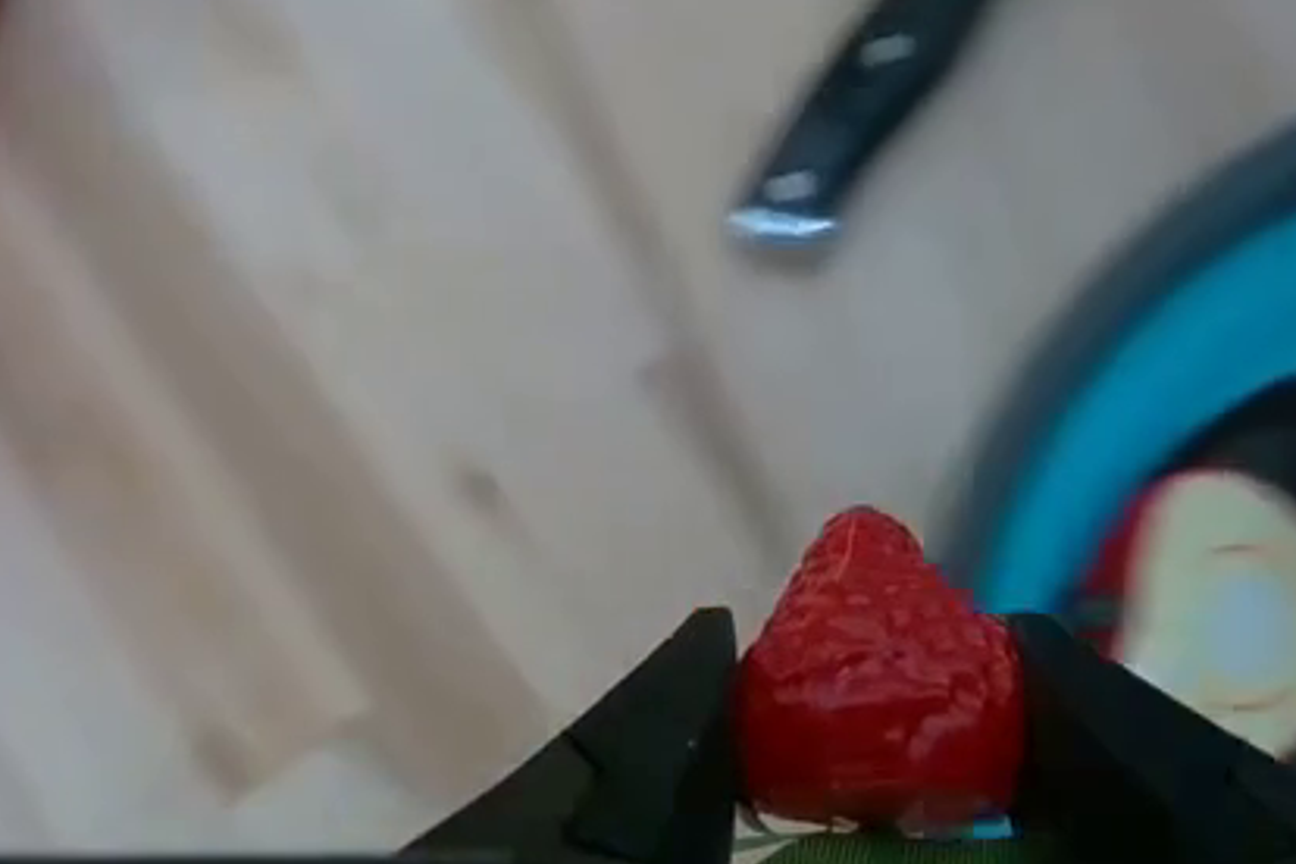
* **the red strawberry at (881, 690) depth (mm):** 89
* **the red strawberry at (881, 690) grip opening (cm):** 2.5
